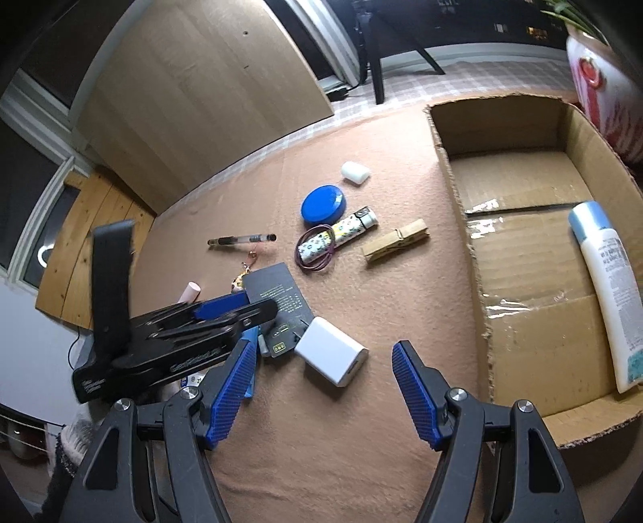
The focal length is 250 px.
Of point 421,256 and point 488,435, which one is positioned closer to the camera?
point 488,435

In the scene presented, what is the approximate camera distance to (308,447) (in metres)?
0.174

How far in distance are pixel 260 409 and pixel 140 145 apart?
0.587 meters

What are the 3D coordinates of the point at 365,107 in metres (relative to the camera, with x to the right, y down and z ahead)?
(0.068, -0.271, 0.321)

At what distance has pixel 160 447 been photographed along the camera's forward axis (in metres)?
0.147

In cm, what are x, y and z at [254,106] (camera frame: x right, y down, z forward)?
(-11.7, -29.8, 34.0)

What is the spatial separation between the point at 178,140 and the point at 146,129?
9.4 cm

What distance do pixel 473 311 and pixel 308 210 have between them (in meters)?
0.189

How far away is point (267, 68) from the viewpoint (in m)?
0.281

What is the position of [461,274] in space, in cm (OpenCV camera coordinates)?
(10.8, -0.4, 17.2)

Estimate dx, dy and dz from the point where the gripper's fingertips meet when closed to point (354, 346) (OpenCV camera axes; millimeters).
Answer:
(21, 11, 41)

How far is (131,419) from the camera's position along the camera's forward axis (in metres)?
0.054

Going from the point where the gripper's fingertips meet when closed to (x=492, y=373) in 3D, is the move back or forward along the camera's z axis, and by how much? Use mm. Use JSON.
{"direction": "back", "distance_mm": 42}

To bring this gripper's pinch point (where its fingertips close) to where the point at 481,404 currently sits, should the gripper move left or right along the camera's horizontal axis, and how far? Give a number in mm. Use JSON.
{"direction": "right", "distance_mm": 53}

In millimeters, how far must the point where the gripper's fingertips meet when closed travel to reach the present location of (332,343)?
50

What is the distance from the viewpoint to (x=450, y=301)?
0.554ft

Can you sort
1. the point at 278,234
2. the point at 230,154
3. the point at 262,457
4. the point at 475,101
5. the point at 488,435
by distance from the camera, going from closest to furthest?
the point at 488,435 < the point at 475,101 < the point at 262,457 < the point at 278,234 < the point at 230,154

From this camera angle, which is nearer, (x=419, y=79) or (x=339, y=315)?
(x=339, y=315)

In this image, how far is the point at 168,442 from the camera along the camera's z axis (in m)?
0.048

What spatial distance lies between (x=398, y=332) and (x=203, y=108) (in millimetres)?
476

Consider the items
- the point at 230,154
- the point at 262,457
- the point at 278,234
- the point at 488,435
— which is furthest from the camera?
the point at 230,154

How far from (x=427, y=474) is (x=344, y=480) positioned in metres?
0.066

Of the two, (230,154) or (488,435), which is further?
(230,154)

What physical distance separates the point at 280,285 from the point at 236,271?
9.1 cm

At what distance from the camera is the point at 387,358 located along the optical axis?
0.177 m

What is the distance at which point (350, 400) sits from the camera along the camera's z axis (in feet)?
0.578

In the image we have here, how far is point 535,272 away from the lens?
13.7 cm
